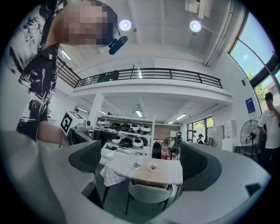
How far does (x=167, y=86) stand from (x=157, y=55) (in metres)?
2.470

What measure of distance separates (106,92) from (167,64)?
3164 millimetres

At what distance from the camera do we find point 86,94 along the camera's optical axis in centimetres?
251.4

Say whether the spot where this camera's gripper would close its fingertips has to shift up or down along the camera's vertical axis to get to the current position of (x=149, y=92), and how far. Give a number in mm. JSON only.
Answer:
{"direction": "up", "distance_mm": 618}

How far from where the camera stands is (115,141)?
178.1cm

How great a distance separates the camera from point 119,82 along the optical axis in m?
2.196

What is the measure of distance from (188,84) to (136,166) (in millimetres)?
2462

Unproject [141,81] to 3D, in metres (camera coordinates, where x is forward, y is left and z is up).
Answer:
(2.039, -0.033, 0.935)

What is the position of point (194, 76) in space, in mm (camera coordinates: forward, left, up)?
(2182, -2323, 1466)

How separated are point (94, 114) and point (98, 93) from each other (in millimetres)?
838

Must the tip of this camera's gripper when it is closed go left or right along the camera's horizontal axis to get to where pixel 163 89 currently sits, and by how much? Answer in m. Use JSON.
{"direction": "right", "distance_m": 0.710}

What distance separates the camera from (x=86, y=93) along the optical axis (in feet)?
8.283

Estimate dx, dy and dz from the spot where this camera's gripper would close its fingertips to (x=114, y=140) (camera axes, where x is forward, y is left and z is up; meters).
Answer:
(1.679, 0.744, -0.815)

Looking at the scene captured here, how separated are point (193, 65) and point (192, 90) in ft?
7.337

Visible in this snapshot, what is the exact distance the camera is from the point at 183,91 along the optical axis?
70.95 inches

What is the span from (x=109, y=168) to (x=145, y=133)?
1248mm

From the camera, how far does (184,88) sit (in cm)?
182.2

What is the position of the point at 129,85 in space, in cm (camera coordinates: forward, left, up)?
(217.0, 36.7, 88.7)

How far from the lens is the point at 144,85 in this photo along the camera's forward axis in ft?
6.773

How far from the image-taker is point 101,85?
92.27 inches
